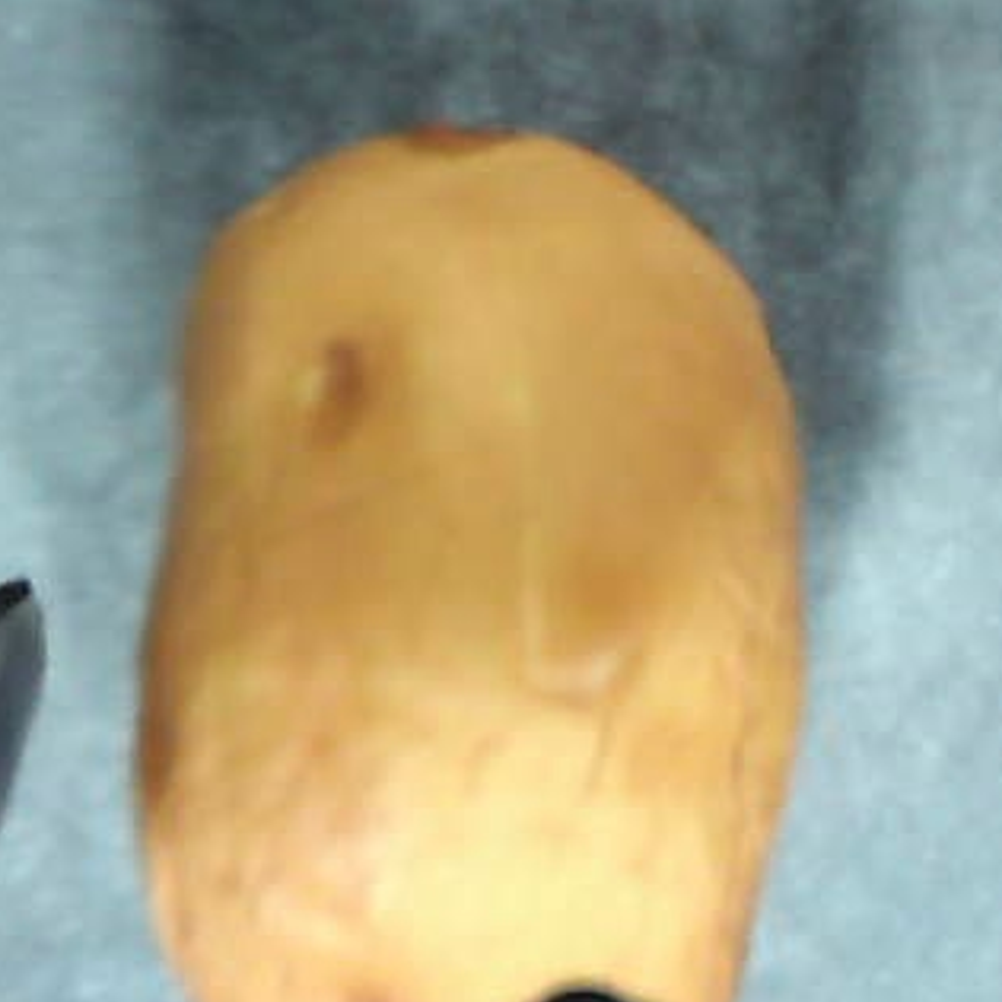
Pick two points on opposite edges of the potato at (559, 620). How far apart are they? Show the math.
True size ≈ 5.2 cm
Opposite edges: (147, 620), (803, 620)
Size in the image = 803 − 147 = 656 px
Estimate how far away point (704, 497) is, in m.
0.108
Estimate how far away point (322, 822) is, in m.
0.099
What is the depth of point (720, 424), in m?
0.112
